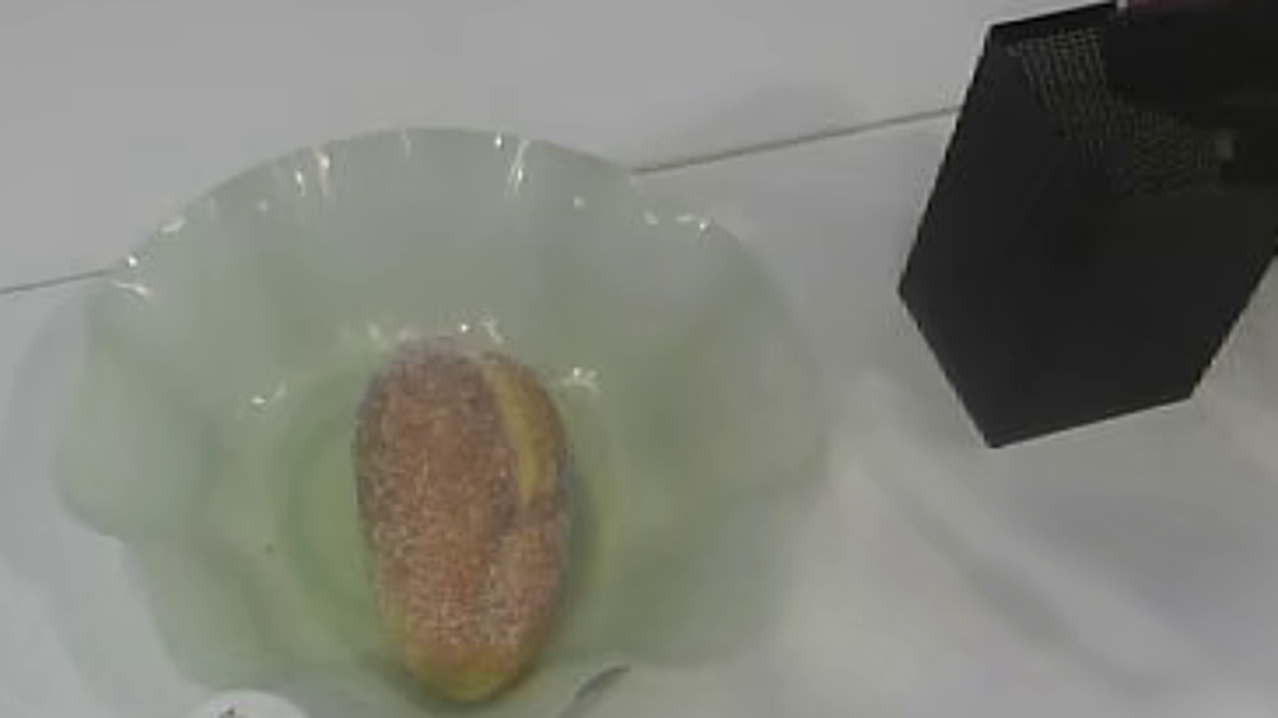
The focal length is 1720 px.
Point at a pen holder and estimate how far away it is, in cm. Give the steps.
Position in the image: (1087, 260)
Edges: (945, 162), (1228, 330)
Apparent size = √((1228 - 945)² + (330 - 162)²) = 329 px
Physical size ≈ 9.8 cm
Distance = focal length · physical size / apparent size = 1720 · 9.8 / 329 = 51.2 cm
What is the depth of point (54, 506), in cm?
54.0
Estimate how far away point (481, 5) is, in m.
0.666
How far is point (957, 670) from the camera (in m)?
0.504
